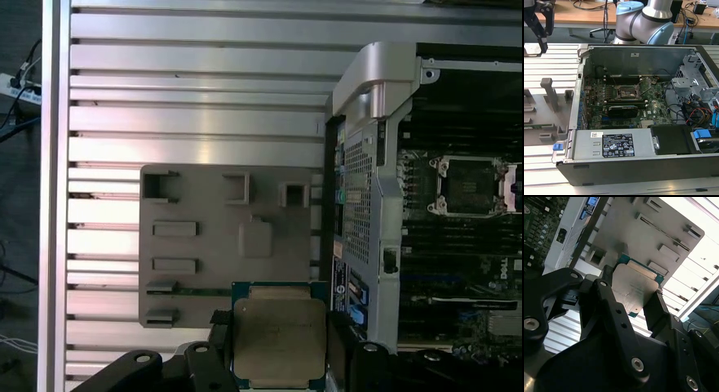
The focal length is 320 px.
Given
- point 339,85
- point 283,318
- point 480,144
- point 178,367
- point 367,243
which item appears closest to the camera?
point 178,367

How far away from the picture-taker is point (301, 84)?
41.3 cm

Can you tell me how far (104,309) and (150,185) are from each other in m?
0.178

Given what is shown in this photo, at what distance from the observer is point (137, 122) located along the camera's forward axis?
413 mm

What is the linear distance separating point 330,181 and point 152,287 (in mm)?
252

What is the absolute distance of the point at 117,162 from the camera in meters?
0.415

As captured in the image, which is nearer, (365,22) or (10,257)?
(365,22)

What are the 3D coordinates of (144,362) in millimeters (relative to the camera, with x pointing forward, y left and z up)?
(97, 35, -49)

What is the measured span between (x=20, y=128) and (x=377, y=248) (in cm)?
139.0

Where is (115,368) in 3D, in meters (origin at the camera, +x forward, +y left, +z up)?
(0.093, 0.042, -0.049)

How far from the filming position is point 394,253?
0.814ft

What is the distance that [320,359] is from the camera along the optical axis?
0.143 metres

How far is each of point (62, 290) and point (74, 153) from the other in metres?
0.178

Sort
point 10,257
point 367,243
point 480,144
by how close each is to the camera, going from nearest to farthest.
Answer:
point 367,243, point 480,144, point 10,257

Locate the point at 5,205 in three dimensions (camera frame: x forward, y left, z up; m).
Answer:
(1.224, 0.982, -0.021)

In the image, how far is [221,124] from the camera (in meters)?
0.413

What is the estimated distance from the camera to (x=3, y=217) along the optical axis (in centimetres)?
122.6

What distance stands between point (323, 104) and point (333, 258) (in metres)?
0.197

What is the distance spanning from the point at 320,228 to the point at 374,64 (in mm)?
218

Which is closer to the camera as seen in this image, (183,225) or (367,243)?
(367,243)

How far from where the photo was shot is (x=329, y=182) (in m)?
0.398

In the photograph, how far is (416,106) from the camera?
0.387 metres

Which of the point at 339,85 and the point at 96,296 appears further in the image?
the point at 96,296
